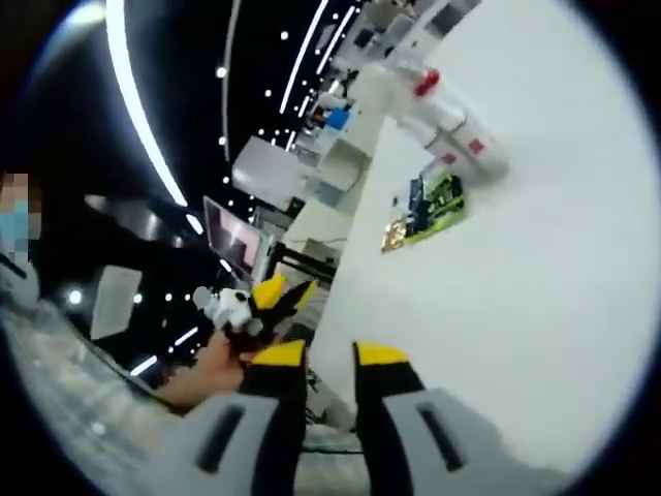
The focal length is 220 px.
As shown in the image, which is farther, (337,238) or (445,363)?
(337,238)

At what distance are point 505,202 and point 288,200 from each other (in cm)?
464.4

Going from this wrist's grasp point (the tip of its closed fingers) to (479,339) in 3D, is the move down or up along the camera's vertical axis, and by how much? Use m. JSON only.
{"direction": "down", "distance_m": 0.026}

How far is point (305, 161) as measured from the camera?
12.183ft

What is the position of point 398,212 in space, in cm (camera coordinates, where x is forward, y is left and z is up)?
(38.9, -12.5, 6.4)

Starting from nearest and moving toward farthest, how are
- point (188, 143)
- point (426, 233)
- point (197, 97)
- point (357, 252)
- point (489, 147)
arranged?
1. point (489, 147)
2. point (426, 233)
3. point (357, 252)
4. point (197, 97)
5. point (188, 143)

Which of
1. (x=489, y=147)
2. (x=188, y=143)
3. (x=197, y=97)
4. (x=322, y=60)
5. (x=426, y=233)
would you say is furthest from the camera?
(x=322, y=60)

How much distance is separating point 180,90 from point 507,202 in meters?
3.285

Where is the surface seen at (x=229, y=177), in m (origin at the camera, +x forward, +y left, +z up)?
(4.453, 2.352, 1.612)

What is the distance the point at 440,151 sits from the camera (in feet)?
0.662

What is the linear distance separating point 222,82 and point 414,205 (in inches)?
130.18

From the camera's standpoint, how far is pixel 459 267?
0.673ft

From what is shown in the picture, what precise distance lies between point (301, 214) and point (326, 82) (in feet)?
16.454

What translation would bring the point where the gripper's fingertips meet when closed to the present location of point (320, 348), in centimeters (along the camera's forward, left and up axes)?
(31.0, 3.4, -16.9)

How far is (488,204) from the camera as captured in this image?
192 mm

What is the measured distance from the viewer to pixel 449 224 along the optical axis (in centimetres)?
24.3

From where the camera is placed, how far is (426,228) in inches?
11.14

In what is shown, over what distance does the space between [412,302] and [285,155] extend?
15.823ft

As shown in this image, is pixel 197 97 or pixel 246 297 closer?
pixel 246 297

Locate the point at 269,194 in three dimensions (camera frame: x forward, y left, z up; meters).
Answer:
(4.558, 1.373, 1.147)

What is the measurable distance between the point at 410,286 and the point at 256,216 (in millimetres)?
5825

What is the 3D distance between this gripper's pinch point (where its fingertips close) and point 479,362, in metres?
0.123

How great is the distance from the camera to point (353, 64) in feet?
13.855

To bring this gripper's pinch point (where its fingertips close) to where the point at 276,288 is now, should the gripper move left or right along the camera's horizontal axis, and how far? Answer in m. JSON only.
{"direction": "left", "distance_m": 0.074}

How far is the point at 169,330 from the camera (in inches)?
152.80

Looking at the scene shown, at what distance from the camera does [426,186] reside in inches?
12.56
